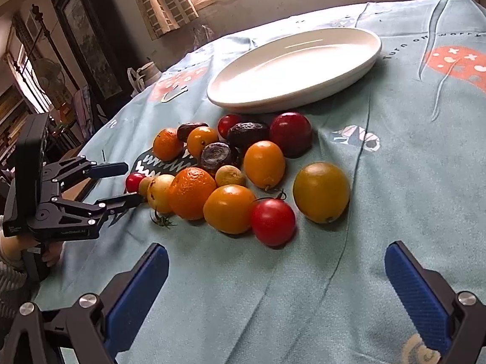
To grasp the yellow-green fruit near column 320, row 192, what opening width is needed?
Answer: around 40 mm
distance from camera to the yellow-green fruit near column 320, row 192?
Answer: around 159 mm
